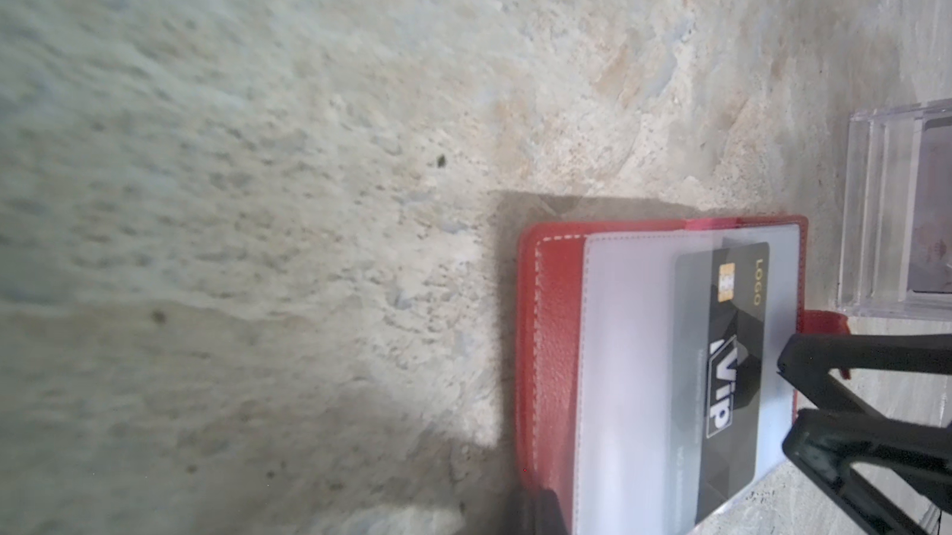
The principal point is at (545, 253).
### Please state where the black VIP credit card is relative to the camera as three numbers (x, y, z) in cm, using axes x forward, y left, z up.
(13.0, -6.2, -0.1)

